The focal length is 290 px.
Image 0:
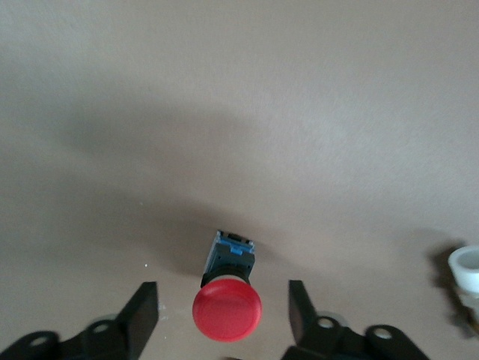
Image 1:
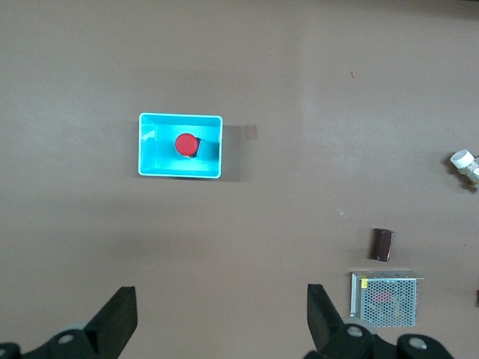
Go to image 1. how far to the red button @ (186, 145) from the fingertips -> 359 mm
